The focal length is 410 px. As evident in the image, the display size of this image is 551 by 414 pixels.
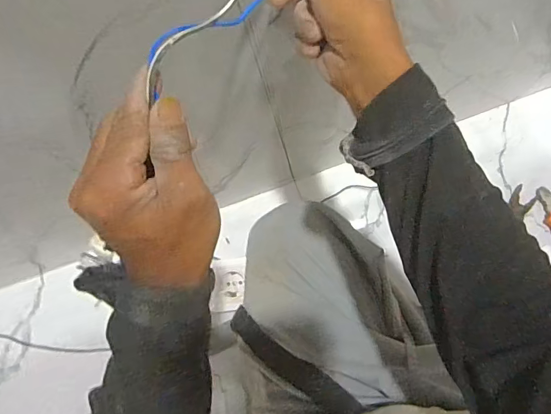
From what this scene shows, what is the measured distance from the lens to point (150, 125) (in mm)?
264

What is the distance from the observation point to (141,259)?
0.274 metres

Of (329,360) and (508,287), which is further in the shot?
(329,360)

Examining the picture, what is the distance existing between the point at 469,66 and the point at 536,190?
27.7cm

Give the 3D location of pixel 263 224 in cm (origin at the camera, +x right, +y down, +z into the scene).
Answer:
(-1.2, 2.4, 61.2)

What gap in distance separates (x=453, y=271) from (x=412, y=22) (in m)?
0.737

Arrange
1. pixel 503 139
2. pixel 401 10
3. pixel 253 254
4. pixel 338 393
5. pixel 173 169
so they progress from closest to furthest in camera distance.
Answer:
pixel 173 169 < pixel 338 393 < pixel 253 254 < pixel 503 139 < pixel 401 10

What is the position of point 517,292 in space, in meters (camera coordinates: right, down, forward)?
(0.171, 0.061, 0.266)

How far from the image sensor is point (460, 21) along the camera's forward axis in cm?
81.1

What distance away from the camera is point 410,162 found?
276 mm

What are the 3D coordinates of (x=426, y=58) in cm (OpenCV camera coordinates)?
(30.9, -30.5, 78.6)

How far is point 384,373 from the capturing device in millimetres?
495

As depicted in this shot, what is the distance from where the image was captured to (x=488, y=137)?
71.6 cm

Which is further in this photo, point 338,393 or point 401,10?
point 401,10

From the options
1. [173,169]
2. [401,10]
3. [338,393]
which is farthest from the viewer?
[401,10]

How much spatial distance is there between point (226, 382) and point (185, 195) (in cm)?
49.6

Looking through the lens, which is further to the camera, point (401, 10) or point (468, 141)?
point (401, 10)

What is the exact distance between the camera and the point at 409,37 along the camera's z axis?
2.716 ft

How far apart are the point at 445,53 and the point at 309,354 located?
2.057 feet

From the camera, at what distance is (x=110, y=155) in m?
0.254

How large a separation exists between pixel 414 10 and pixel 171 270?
814 mm

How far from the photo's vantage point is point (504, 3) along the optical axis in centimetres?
78.9

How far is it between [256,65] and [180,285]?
0.742 ft
